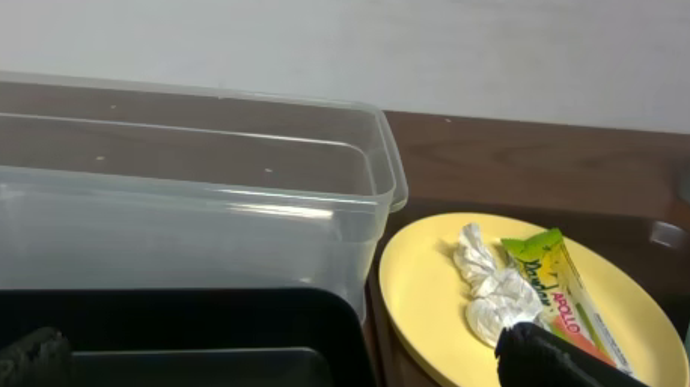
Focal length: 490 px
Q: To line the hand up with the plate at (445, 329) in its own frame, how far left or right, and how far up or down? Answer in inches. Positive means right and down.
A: (+4.1, +5.9)
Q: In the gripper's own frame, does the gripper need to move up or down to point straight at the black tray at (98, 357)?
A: down
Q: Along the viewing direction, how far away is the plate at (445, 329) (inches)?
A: 12.2
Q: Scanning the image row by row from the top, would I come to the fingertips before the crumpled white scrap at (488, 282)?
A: no
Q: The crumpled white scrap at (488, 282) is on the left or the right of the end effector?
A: right
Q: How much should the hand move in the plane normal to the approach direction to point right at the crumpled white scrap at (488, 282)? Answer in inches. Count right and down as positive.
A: (+5.2, +4.9)
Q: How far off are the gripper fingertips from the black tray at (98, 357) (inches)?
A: 8.5
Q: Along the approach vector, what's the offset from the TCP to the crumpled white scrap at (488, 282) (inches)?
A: 7.1
